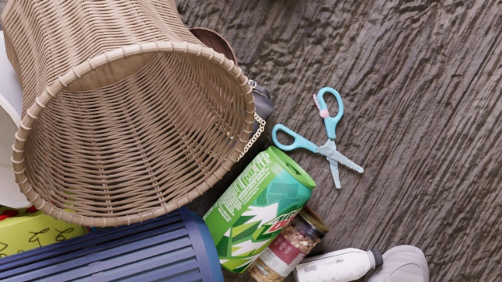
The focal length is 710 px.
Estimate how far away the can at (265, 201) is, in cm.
86.9
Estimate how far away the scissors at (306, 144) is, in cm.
89.1
